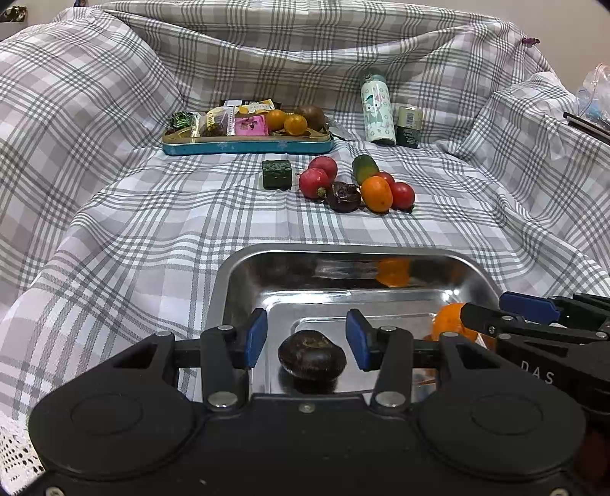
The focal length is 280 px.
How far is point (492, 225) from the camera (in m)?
0.35
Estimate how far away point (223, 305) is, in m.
0.19
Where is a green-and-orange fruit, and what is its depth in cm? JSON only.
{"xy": [365, 168], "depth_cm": 37.9}
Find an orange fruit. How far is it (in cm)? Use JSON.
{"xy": [450, 322], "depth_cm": 19.5}
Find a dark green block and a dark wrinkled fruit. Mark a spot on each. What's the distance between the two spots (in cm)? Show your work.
Dark green block: pixel (277, 174), depth ≈ 34.2 cm
Dark wrinkled fruit: pixel (344, 197), depth ≈ 32.1 cm
Gap in the image plane ≈ 8.6 cm
Depth gap = 34.2 - 32.1 = 2.1 cm
Straight-line distance = sqrt(gap in the image plane^2 + depth gap^2) = sqrt(8.6^2 + 2.1^2) = 8.9 cm
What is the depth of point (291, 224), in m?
0.30
